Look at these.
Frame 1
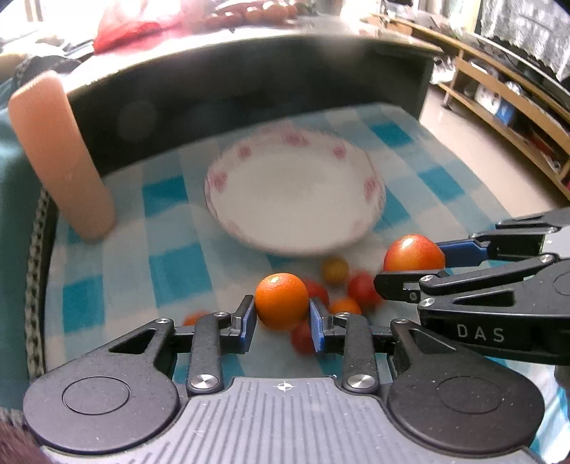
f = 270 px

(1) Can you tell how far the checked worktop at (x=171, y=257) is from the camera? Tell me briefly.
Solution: 24.1 centimeters, roughly.
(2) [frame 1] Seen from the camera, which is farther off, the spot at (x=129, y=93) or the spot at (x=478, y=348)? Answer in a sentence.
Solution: It's the spot at (x=129, y=93).
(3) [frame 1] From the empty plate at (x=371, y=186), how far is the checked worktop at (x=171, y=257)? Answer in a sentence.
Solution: It's about 21.4 centimeters.
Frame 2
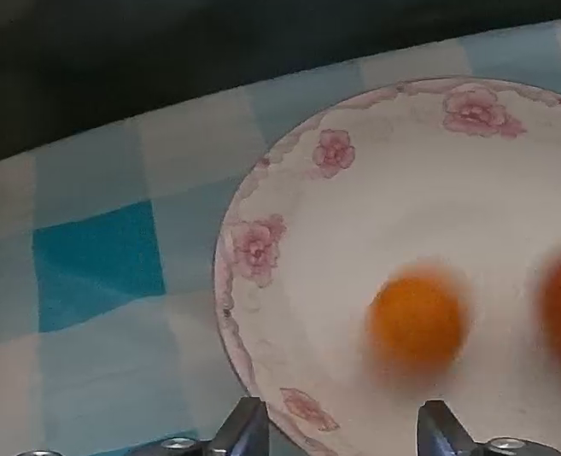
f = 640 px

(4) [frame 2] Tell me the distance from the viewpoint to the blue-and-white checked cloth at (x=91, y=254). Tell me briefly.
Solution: Somewhere near 26.1 centimeters.
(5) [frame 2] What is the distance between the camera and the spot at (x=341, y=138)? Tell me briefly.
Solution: Roughly 25.2 centimeters.
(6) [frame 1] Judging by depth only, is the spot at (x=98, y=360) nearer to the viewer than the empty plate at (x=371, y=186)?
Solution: Yes.
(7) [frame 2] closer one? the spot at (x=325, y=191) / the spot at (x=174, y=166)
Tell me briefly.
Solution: Looks like the spot at (x=325, y=191).
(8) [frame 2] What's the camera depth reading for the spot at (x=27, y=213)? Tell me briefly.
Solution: Roughly 28.0 centimeters.
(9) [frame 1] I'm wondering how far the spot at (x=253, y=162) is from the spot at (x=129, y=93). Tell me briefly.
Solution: ~17.7 centimeters
